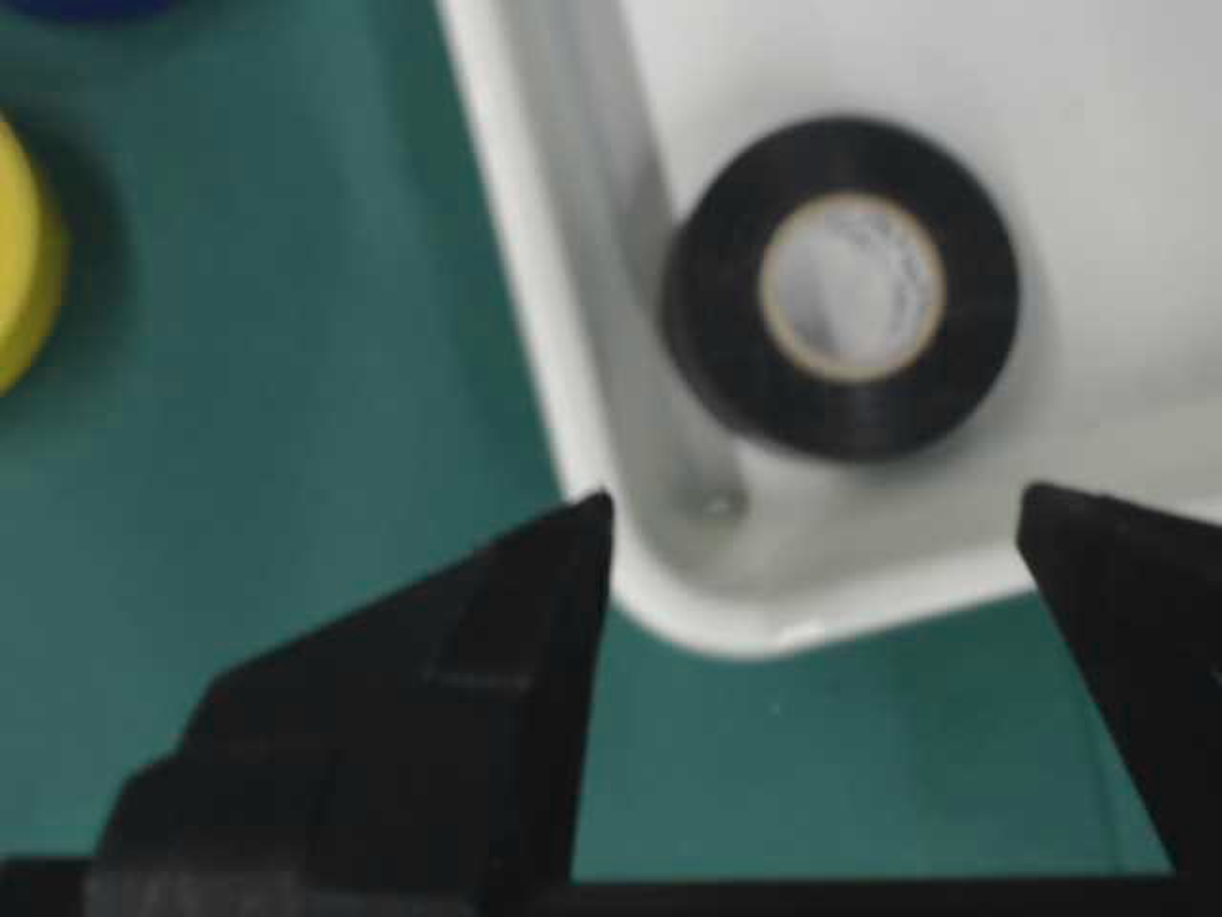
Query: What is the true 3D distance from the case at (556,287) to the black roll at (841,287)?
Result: 7.1 cm.
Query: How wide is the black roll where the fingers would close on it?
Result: 7.2 cm.
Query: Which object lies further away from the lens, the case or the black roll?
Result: The black roll.
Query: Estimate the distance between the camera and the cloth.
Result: 25.6 cm.
